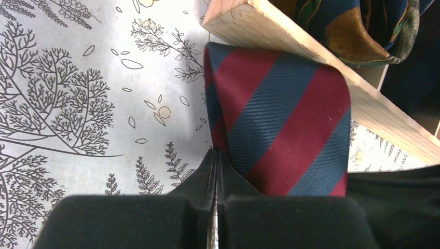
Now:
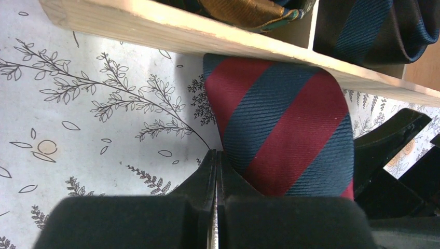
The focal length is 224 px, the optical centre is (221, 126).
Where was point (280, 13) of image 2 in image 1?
[386, 56]
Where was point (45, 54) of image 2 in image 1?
[188, 43]
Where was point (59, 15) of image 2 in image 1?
[224, 20]
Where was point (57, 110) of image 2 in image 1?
[180, 86]
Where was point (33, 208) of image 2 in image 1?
[138, 158]
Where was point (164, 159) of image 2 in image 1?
hidden
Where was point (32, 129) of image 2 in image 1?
[160, 95]
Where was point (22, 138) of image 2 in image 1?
[152, 100]
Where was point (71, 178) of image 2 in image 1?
[171, 142]
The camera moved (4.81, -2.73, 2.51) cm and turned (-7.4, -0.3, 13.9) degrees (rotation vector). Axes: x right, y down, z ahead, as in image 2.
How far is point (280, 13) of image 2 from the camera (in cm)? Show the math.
Same point in image 1: (386, 56)
Lens distortion: small
Corrected for the turn = (386, 56) rotated by (7.4, 0.3, -13.9) degrees = (372, -19)
Parallax in x = 372 − 280 = 92 px
Pixels from centre = 372 − 221 = 151 px
Depth = (focal length × move right − pixels from centre × move ahead) / parallax = (224 × 4.81 − 151 × 2.51) / 92 = (1077.44 − 379.01) / 92 = 698.43 / 92 = 7.6 cm
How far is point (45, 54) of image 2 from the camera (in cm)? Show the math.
Same point in image 1: (188, 43)
Lens distortion: small
Corrected for the turn = (188, 43) rotated by (7.4, 0.3, -13.9) degrees = (164, 20)
Parallax in x = 164 − 45 = 119 px
Pixels from centre = 164 − 221 = -57 px
Depth = (focal length × move right − pixels from centre × move ahead) / parallax = (224 × 4.81 − (-57) × 2.51) / 119 = (1077.44 − (-143.07)) / 119 = 1220.51 / 119 = 10.3 cm
